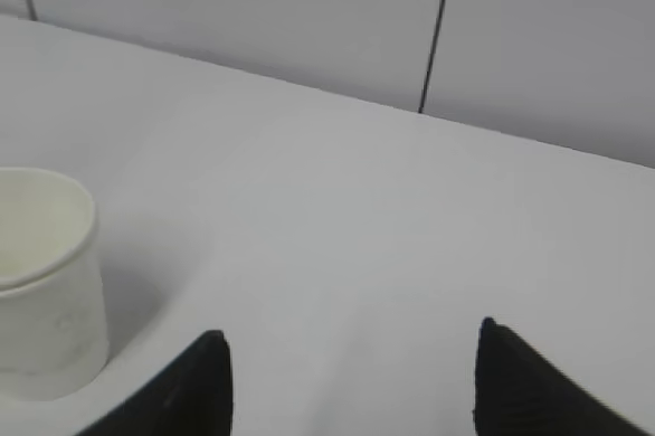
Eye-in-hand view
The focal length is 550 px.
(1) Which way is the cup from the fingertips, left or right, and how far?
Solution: Left: 12.3 cm.
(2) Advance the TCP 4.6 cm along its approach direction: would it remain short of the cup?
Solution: Yes.
